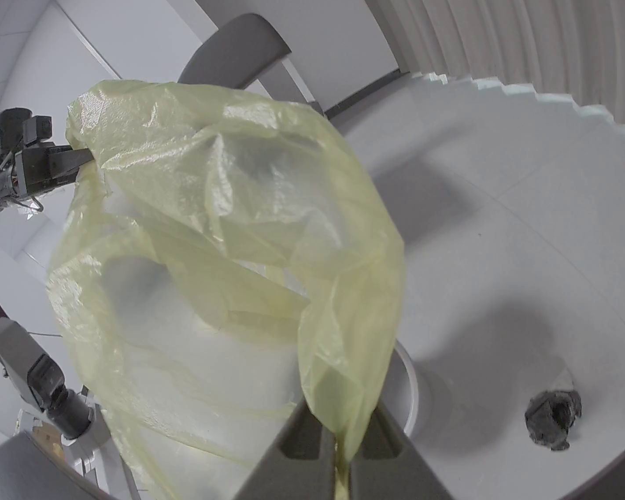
Operator: Please compare pixel (467, 428) and pixel (379, 64) and say which is nearer to the camera.
Robot: pixel (467, 428)
Operator: the camera and pixel (392, 380) more than 100 cm apart?
Robot: no
Operator: How much farther into the scene does pixel (342, 80) lie than pixel (442, 101)?
Robot: 68.9 cm
Operator: From where the camera stands, is pixel (468, 73) or pixel (423, 333) closer?
Robot: pixel (423, 333)
Operator: what's the real distance pixel (379, 64) to pixel (467, 428)
Robot: 247.1 cm
Operator: Distance between pixel (468, 73) and pixel (342, 80) please
Robot: 109.8 cm
